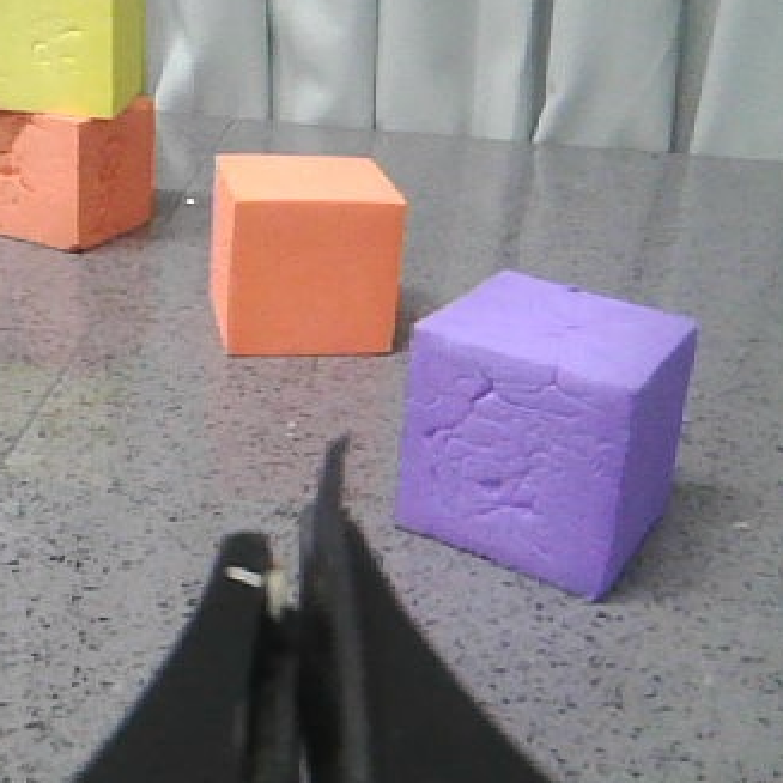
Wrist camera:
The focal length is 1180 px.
If x-coordinates increased from the right edge toward the left edge, would the bright green foam cube at 53,17 have a lower x-coordinate than the lighter purple foam cube at 549,389?
no
If a crop mistakenly cut the bright green foam cube at 53,17 out of the photo, which half was kept, right or left?
right
After spinning the image a half circle, would the lighter purple foam cube at 549,389 lie left or right of centre?
left
